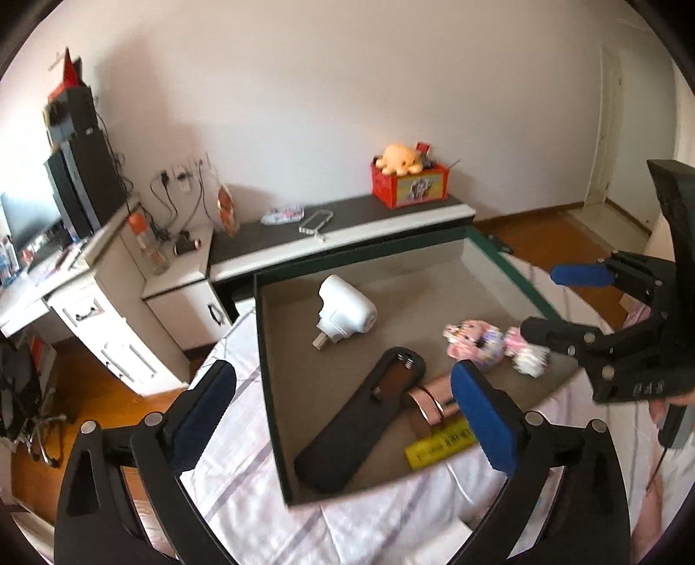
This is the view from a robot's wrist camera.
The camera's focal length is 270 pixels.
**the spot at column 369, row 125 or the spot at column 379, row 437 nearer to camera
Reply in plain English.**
Looking at the spot at column 369, row 125 and the spot at column 379, row 437, what sits nearer the lens is the spot at column 379, row 437.

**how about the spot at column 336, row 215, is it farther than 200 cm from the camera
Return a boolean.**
false

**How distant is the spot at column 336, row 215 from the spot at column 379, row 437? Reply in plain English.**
As the crow flies, the spot at column 379, row 437 to the spot at column 336, row 215 is 104.5 cm.

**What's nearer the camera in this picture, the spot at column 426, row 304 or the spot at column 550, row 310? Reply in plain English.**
Of the spot at column 426, row 304 and the spot at column 550, row 310, the lower depth value goes to the spot at column 550, row 310.

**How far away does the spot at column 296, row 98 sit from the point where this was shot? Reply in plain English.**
From the lens, the spot at column 296, row 98 is about 91.1 cm away.

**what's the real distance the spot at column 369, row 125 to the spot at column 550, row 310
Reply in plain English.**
Going straight from the spot at column 369, row 125 to the spot at column 550, row 310 covers 116.3 cm.

